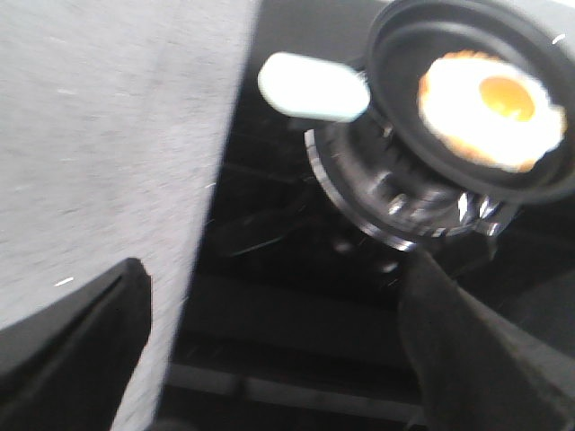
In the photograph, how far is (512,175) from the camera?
11.02 inches

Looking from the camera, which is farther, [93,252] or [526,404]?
[93,252]

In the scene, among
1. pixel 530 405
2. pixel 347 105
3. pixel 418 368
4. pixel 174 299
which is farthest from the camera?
pixel 174 299

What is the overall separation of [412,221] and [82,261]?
8.58 inches

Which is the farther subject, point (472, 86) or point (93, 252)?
point (472, 86)

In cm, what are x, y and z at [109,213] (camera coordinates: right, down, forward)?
(-11.3, 1.1, 27.9)

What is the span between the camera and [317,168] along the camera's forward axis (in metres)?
0.322

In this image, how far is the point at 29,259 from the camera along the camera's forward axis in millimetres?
255

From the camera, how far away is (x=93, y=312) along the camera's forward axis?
0.080m

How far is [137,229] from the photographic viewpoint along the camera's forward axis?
0.913ft

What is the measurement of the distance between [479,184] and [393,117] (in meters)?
0.060

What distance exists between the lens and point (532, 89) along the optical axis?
1.033ft

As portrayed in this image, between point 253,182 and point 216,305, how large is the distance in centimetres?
9.0

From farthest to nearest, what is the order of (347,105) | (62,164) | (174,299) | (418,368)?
(62,164), (174,299), (347,105), (418,368)

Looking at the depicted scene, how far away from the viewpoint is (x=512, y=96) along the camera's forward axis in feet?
1.005

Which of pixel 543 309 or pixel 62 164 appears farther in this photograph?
pixel 543 309

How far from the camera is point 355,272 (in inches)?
11.72

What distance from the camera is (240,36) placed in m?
0.376

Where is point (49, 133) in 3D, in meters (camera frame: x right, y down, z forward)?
(-0.158, -0.041, 0.294)

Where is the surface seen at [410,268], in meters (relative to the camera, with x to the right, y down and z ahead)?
(0.031, 0.019, 0.113)

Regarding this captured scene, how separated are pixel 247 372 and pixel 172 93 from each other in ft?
0.671

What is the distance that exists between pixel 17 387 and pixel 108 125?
0.271 m

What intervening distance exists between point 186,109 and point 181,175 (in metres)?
0.057
